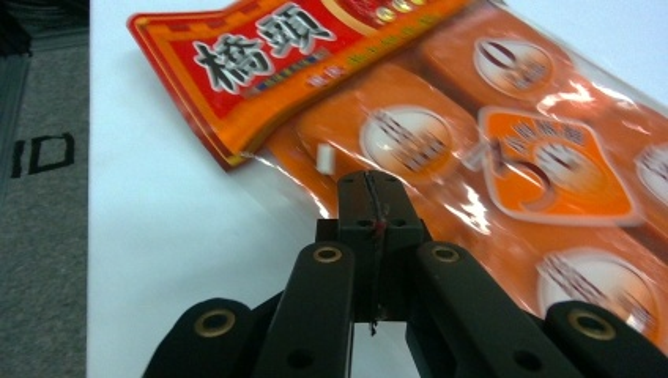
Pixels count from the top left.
is the camera less than 8.5 cm away from the spot at column 430, row 295 -> yes
I'd like to know which is nearer the camera: the spot at column 49, row 216 or the spot at column 585, row 177. Reply in plain English. -> Closer: the spot at column 585, row 177
am i right that the spot at column 65, row 203 is further from camera than the spot at column 489, row 49 -> yes
Not the pixel distance, the real one: how far is the spot at column 126, row 123 from the spot at column 489, row 49 in centimetres? Reply in plain English. -> Estimated: 18.0 cm.
How far is the spot at column 49, row 216 from the spot at column 65, row 203 in centimetres? Reply in plain English. -> I'd say 3.9 cm.
What depth does the camera see the spot at column 126, row 123 at in centimetres? Reply in plain English. -> 15.5 cm or so.
